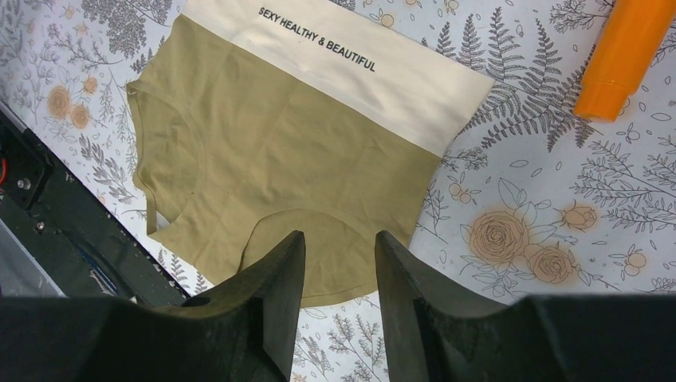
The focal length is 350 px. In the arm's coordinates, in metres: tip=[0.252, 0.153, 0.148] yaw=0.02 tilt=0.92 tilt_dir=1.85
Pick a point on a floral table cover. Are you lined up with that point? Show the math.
Floral table cover: at (548, 215)
Going straight down, the gripper lands at: (396, 216)
Error right in the picture ≈ 0.111 m
Error up in the picture ≈ 0.003 m
Picture right, in the arm's axes = (cos(yaw), sin(yaw)) = (cos(0.02), sin(0.02)) = (1.000, 0.020)
Picture up, in the arm's axes = (-sin(yaw), cos(yaw)) = (-0.020, 1.000)
Move = error right × picture right + error up × picture up = 0.111 × (1.000, 0.020) + 0.003 × (-0.020, 1.000) = (0.111, 0.005) m
Goal = tip + move = (0.252, 0.153) + (0.111, 0.005) = (0.363, 0.158) m
Length of the move = √(0.111² + 0.005²) = 0.111 m
Lined up (within 0.02 m)? 0.111 ≥ 0.02, so no
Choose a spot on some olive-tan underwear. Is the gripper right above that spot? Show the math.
Olive-tan underwear: at (301, 111)
Going straight down, the gripper lands at: (396, 216)
Error right in the picture ≈ -0.084 m
Error up in the picture ≈ 0.094 m
Picture right, in the arm's axes = (cos(yaw), sin(yaw)) = (cos(0.02), sin(0.02)) = (1.000, 0.020)
Picture up, in the arm's axes = (-sin(yaw), cos(yaw)) = (-0.020, 1.000)
Move = error right × picture right + error up × picture up = -0.084 × (1.000, 0.020) + 0.094 × (-0.020, 1.000) = (-0.086, 0.092) m
Goal = tip + move = (0.252, 0.153) + (-0.086, 0.092) = (0.166, 0.245) m
Length of the move = √((-0.086)² + 0.092²) = 0.126 m
Lined up (within 0.02 m)? 0.126 ≥ 0.02, so no
